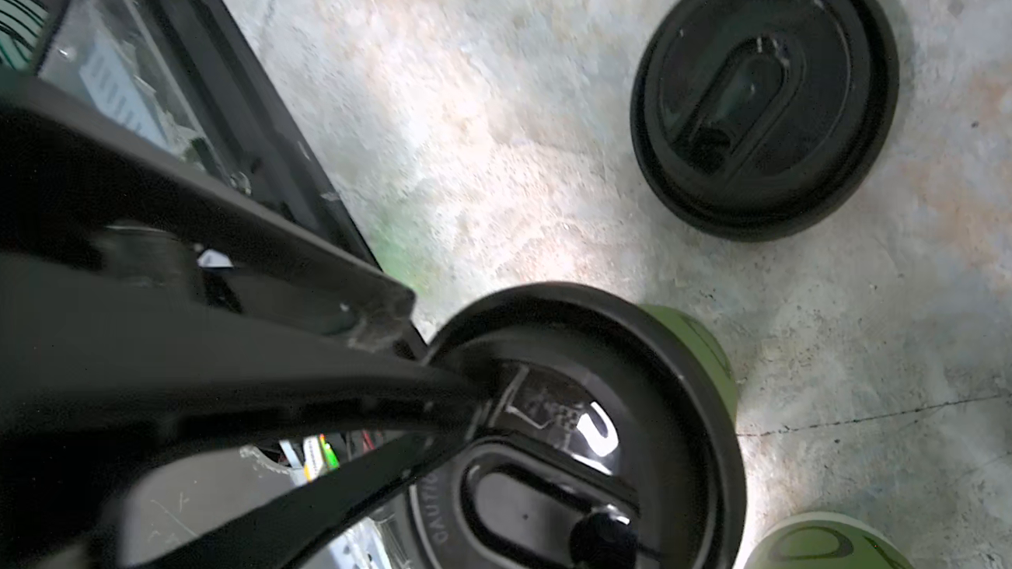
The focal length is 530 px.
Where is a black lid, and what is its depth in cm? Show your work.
Location: (768, 76)
Edge pixels: (655, 33), (873, 160)
Size in the image = √((873 - 655)² + (160 - 33)²) = 252 px
True size ≈ 8.2 cm
Distance = focal length · true size / size in the image = 530 · 8.2 / 252 = 17.2 cm
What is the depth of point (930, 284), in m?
0.183
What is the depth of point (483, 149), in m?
0.247
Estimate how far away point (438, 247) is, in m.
0.262
